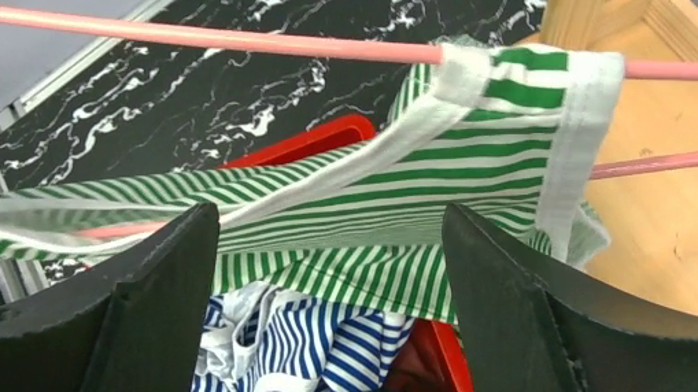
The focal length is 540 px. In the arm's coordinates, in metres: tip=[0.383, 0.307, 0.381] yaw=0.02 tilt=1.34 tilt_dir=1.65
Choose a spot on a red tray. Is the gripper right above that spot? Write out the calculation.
Red tray: at (435, 339)
Spot straight below the gripper: (420, 342)
Gap right in the image ≈ 0.012 m
Gap up in the image ≈ 0.001 m
Image right, in the arm's axes = (cos(yaw), sin(yaw)) = (cos(0.02), sin(0.02)) = (1.000, 0.020)
Image up, in the arm's axes = (-sin(yaw), cos(yaw)) = (-0.020, 1.000)
Move = gap right * image right + gap up * image up = 0.012 * (1.000, 0.020) + 0.001 * (-0.020, 1.000) = (0.012, 0.001) m
Goal = tip + move = (0.383, 0.307) + (0.012, 0.001) = (0.395, 0.308) m
Length of the move = sqrt(0.012^2 + 0.001^2) = 0.012 m
Lined up (within 0.02 m)? 0.012 < 0.02, so yes
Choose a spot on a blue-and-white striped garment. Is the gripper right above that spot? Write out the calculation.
Blue-and-white striped garment: at (322, 352)
Spot straight below the gripper: (420, 342)
Gap right in the image ≈ -0.061 m
Gap up in the image ≈ -0.012 m
Image right, in the arm's axes = (cos(yaw), sin(yaw)) = (cos(0.02), sin(0.02)) = (1.000, 0.020)
Image up, in the arm's axes = (-sin(yaw), cos(yaw)) = (-0.020, 1.000)
Move = gap right * image right + gap up * image up = -0.061 * (1.000, 0.020) + (-0.012) * (-0.020, 1.000) = (-0.061, -0.013) m
Goal = tip + move = (0.383, 0.307) + (-0.061, -0.013) = (0.322, 0.294) m
Length of the move = sqrt((-0.061)^2 + (-0.013)^2) = 0.062 m
Lined up (within 0.02 m)? 0.062 >= 0.02, so no
